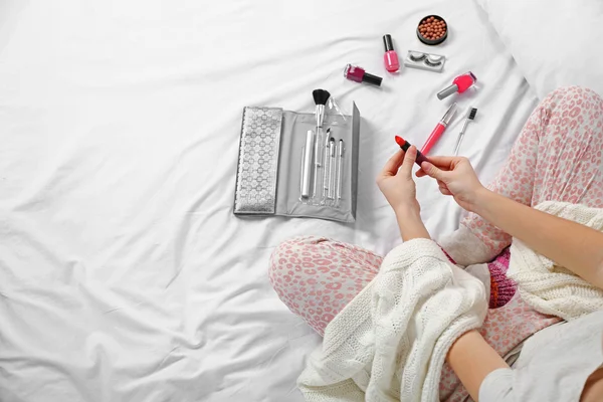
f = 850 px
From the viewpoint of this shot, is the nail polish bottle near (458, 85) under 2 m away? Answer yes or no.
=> yes
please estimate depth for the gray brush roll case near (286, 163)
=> approximately 1.36 m
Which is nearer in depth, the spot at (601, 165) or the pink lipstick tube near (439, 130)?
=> the spot at (601, 165)
